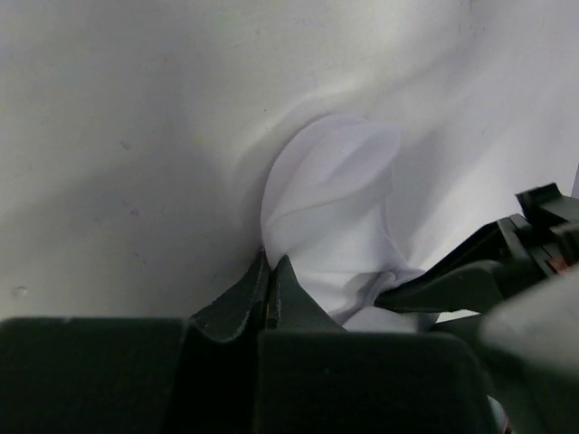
quick check: pixel (99, 276) or pixel (425, 130) closer to cam?
pixel (99, 276)
Please tell me the depth of pixel (127, 54) as seen from the camera. [cm] Number only.
9.6
Work out which of pixel (156, 35) and pixel (175, 299) is closer to the camera.
pixel (156, 35)
distance camera pixel (102, 379)
[cm] Number only.
3.1
